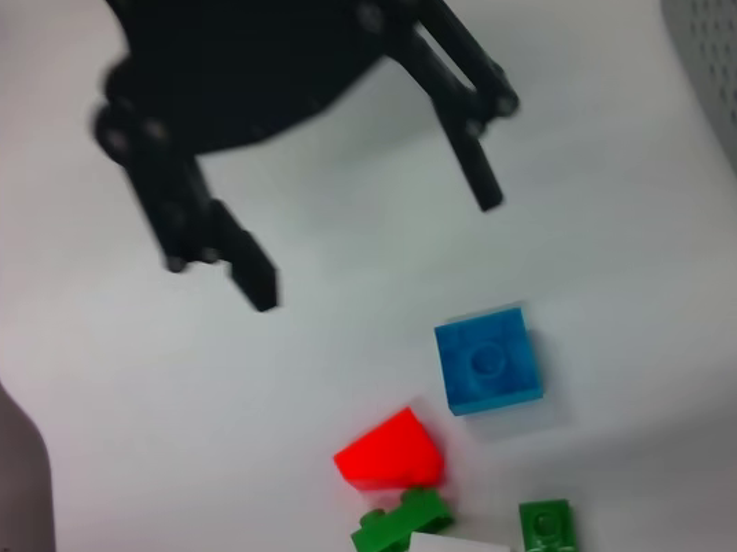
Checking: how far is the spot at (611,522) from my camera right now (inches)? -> 10.1in
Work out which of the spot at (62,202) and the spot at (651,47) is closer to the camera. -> the spot at (651,47)
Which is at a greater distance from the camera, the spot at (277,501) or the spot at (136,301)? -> the spot at (136,301)
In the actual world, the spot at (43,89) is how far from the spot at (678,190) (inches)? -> 12.4in
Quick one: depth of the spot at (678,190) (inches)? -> 11.8in
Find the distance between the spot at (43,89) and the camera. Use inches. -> 17.1in
